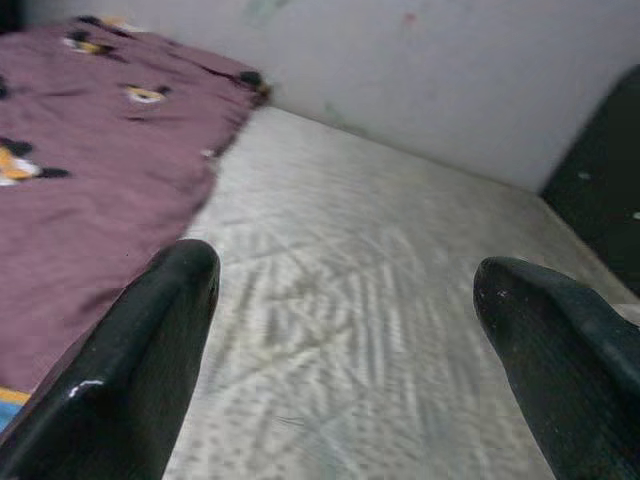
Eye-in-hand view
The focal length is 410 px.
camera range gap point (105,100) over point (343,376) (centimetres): 38.2
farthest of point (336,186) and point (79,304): point (336,186)
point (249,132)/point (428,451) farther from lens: point (249,132)
